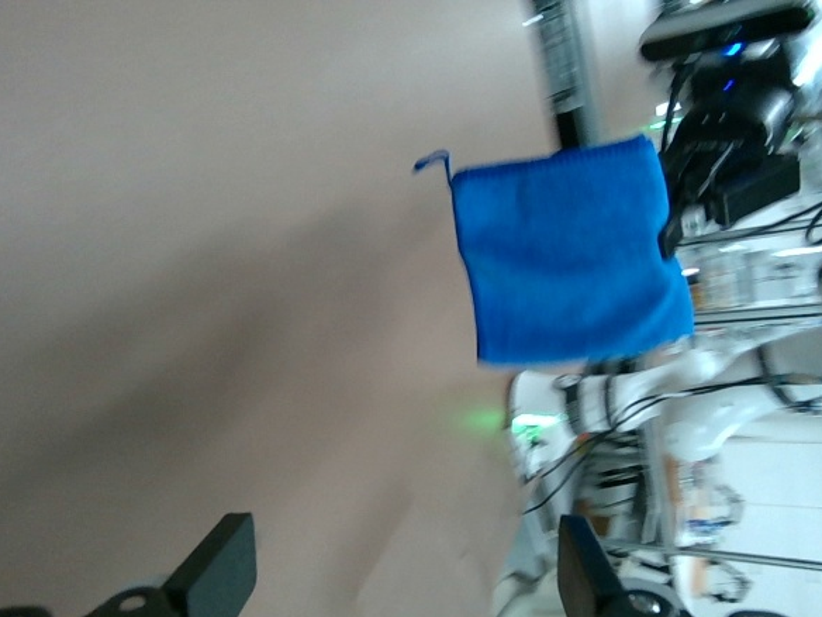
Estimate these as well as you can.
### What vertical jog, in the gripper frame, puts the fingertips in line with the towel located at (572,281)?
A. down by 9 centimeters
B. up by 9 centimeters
B. up by 9 centimeters

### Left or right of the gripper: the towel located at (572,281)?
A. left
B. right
B. right

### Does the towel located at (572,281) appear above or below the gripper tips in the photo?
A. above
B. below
A. above

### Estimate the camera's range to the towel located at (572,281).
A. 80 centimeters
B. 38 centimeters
B. 38 centimeters

